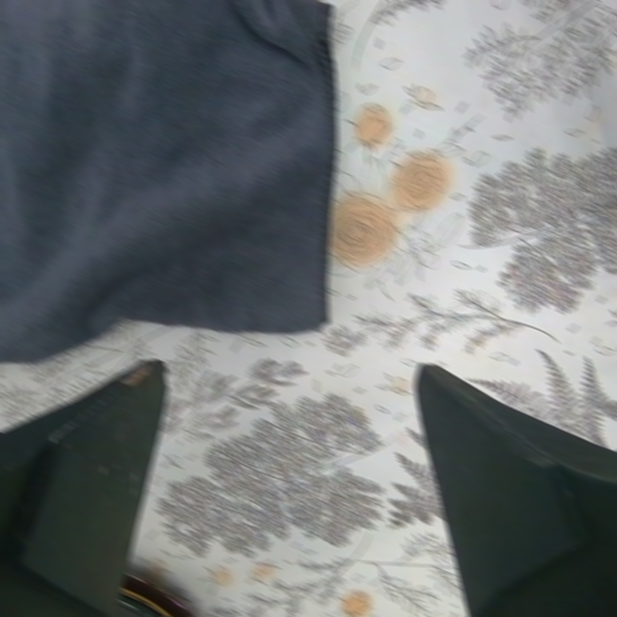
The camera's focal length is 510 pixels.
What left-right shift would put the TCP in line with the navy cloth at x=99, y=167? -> 4.0 inches to the left
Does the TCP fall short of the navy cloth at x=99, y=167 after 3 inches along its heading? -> yes
